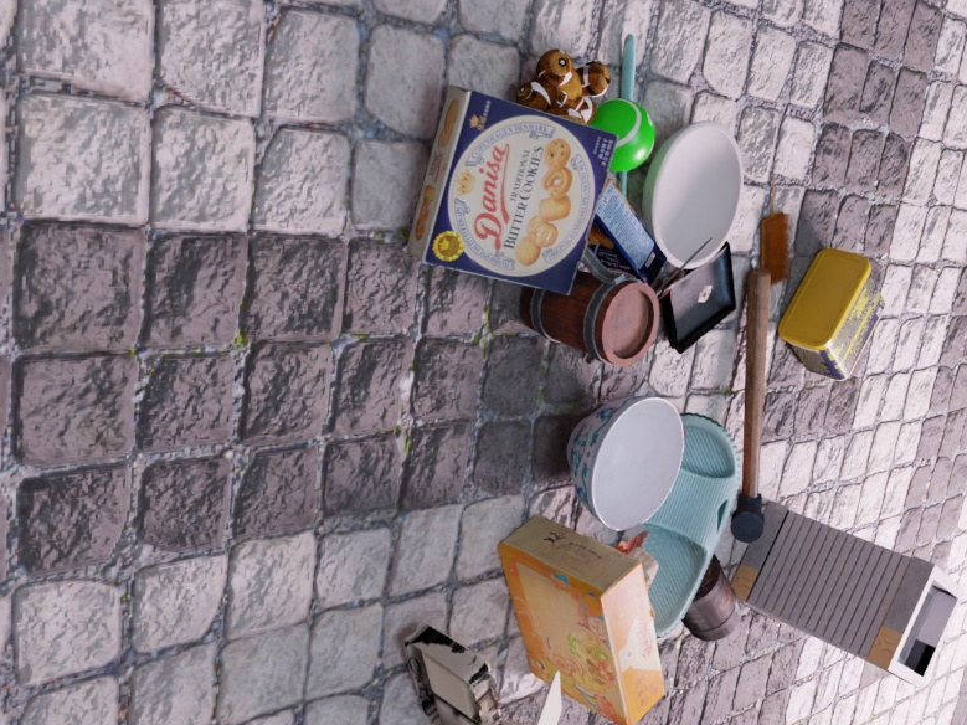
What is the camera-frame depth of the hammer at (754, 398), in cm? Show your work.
Opposite edges: (756, 267), (747, 543)
Physical size across the view ~ 33.6 cm
Apparent size = sqrt((756 - 747)**2 + (543 - 267)**2) = 276 px
Focal length ~ 1140 px
Depth = focal length * physical size / apparent size = 1140 * 33.6 / 276 = 138.8 cm
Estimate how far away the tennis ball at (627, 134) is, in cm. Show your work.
Opposite edges: (608, 99), (638, 168)
Physical size across the view ~ 6.9 cm
Apparent size = sqrt((638 - 608)**2 + (168 - 99)**2) = 75 px
Depth = focal length * physical size / apparent size = 1140 * 6.9 / 75 = 104.9 cm
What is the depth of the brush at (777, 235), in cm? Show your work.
Opposite edges: (773, 176), (771, 283)
Physical size across the view ~ 12.6 cm
Apparent size = sqrt((773 - 771)**2 + (283 - 176)**2) = 107 px
Depth = focal length * physical size / apparent size = 1140 * 12.6 / 107 = 134.2 cm
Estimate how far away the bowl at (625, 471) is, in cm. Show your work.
Opposite edges: (625, 398), (625, 531)
Physical size across the view ~ 13.9 cm
Apparent size = 531 - 398 = 133 px
Depth = focal length * physical size / apparent size = 1140 * 13.9 / 133 = 119.1 cm
